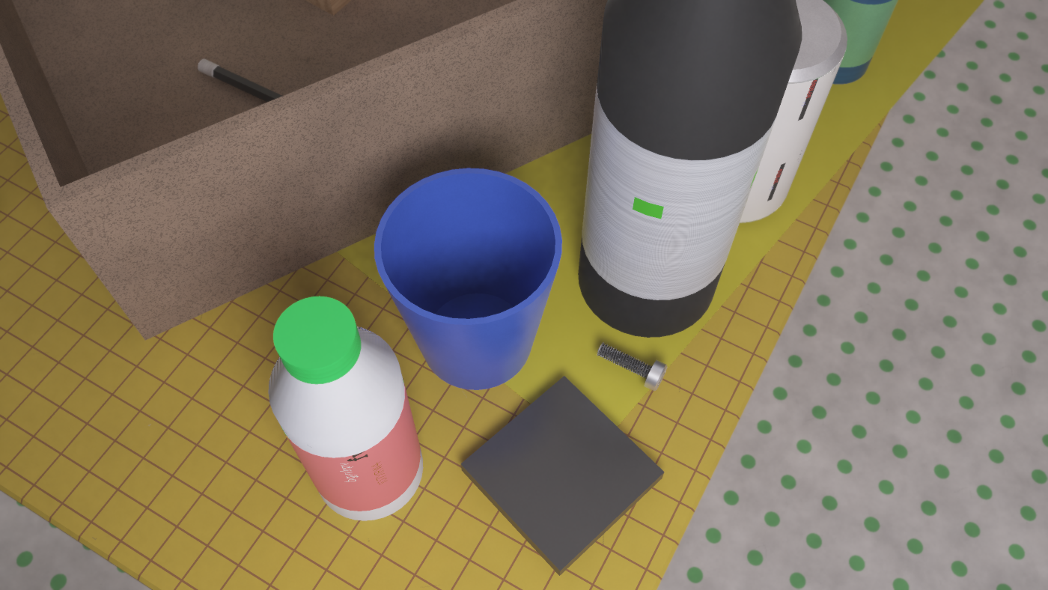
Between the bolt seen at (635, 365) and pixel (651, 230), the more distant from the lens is the bolt seen at (635, 365).
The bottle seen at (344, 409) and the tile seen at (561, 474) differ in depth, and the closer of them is the bottle.
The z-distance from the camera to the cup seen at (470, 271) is 19 in.
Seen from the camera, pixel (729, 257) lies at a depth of 21 in.
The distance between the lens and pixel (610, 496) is 18 in.
